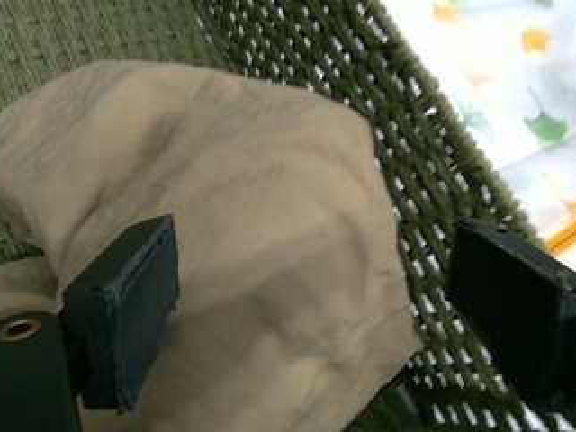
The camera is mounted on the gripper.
How far does the camera sit from the basket wall at pixel x=402, y=135?
Answer:
The camera is 17.2 cm from the basket wall at pixel x=402, y=135.
need distance the basket wall at pixel x=402, y=135 to the point at x=107, y=233
Answer:
~12.7 cm
I want to know how far the beige cloth at pixel x=242, y=236 is from the camera.
Answer:
It's roughly 13.6 cm from the lens.
